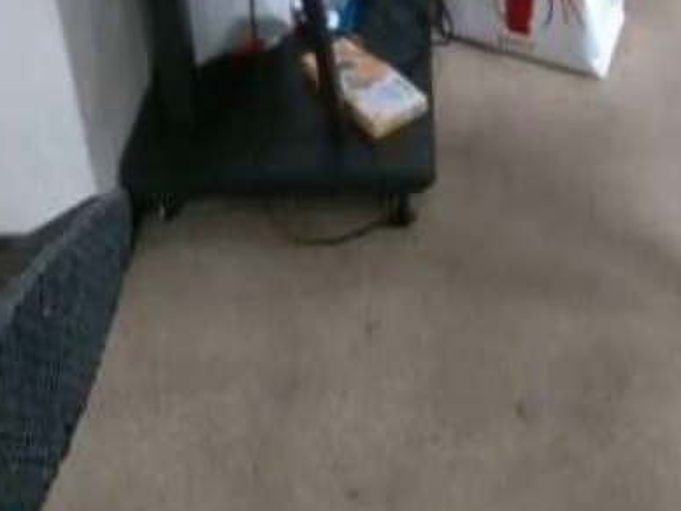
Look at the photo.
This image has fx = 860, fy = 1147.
(1) What's the camera depth reading for the point at column 199, row 441? A rough figure will do. Answer in a sentence.
Solution: The distance from the camera to the point at column 199, row 441 is 95cm.
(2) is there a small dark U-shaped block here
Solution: no
(3) Locate the black wheeled stand and estimate the distance from the camera (centimeters).
Solution: column 288, row 127, 118cm
(4) Range to the point at column 32, row 406? A rough figure will do. Answer in a sentence.
Solution: The distance between the lens and the point at column 32, row 406 is 9cm.
